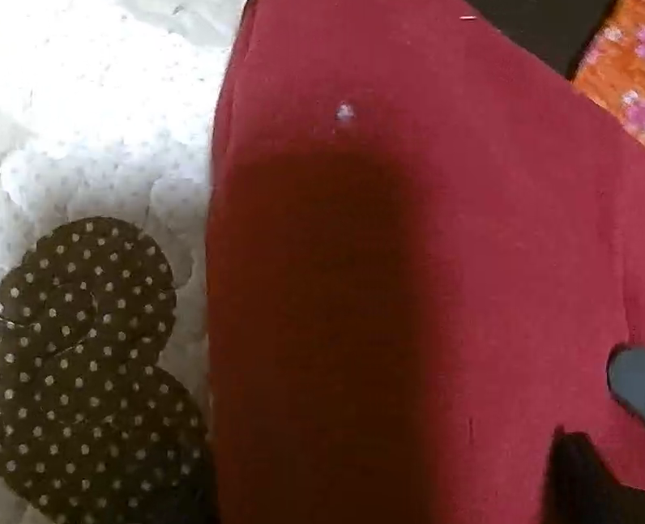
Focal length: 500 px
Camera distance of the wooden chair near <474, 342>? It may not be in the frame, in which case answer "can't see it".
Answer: can't see it
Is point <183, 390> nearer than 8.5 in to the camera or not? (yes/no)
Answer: yes
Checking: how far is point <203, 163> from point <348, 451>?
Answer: ~3.8 in
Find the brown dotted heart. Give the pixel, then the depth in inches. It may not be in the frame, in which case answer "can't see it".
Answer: <64, 372>, 4.1 in
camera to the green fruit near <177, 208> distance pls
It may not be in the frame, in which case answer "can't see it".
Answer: can't see it
